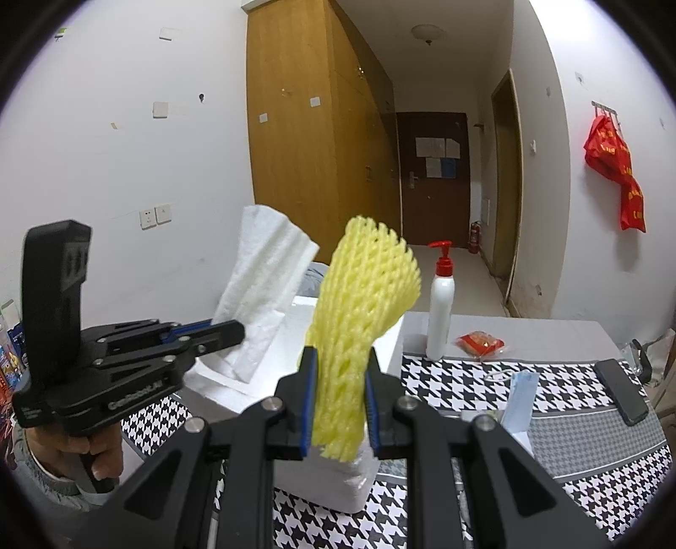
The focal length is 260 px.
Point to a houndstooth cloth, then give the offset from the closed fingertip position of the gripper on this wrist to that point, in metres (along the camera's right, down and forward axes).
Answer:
[465,380], offset (0.199, 0.110, 0.225)

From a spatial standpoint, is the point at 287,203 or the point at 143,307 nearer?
the point at 143,307

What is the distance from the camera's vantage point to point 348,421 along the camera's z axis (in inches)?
3.70

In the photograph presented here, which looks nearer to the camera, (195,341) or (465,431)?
(465,431)

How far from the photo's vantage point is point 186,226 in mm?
1098

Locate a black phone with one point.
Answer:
(621, 391)

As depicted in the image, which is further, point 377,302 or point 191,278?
point 191,278

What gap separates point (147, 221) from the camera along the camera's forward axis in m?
0.883

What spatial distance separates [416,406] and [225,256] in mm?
1492

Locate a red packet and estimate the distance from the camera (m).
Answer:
(480, 343), 0.401 m

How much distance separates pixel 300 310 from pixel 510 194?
2731 millimetres

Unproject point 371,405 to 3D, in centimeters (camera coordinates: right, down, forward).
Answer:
(1.1, 4.0, 8.1)

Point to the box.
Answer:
(389, 338)

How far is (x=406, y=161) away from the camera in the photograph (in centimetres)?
336.6

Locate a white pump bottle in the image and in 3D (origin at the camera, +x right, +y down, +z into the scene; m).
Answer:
(440, 304), at (0.153, 0.026, 0.370)

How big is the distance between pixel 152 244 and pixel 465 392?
123.2cm

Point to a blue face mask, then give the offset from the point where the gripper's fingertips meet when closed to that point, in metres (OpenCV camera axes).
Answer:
(522,401), offset (0.224, 0.103, 0.105)

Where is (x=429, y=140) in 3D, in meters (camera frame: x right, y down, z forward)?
(1.307, -2.101, 3.106)

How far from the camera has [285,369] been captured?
315 mm

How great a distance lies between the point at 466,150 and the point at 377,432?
12.918 ft

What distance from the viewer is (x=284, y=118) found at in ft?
4.203

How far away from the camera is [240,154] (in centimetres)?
136.7

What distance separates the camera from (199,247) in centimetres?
120.0
